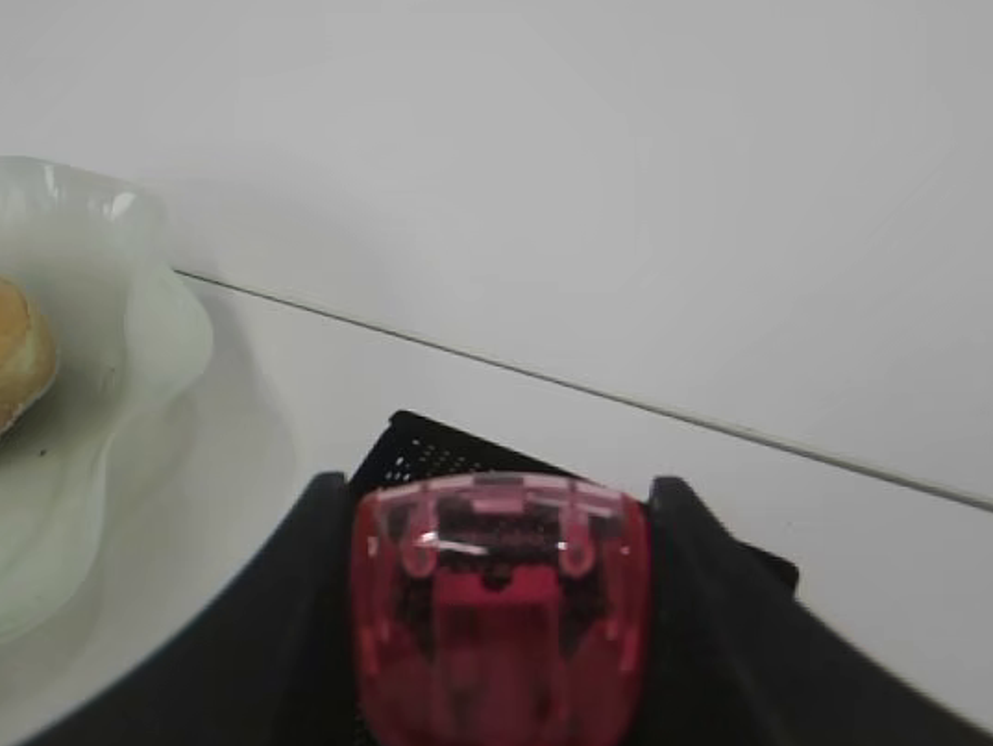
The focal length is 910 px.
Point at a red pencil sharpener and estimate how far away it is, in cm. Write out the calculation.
Pixel: (502, 585)
Endpoints: (355, 631), (646, 631)
Apparent size = 646 − 355 = 291 px
Real size ≈ 3.1 cm
Depth = focal length × real size ÷ apparent size = 910 × 3.1 ÷ 291 = 9.7 cm
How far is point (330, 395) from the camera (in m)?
0.298
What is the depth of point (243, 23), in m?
0.468
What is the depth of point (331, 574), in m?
0.092
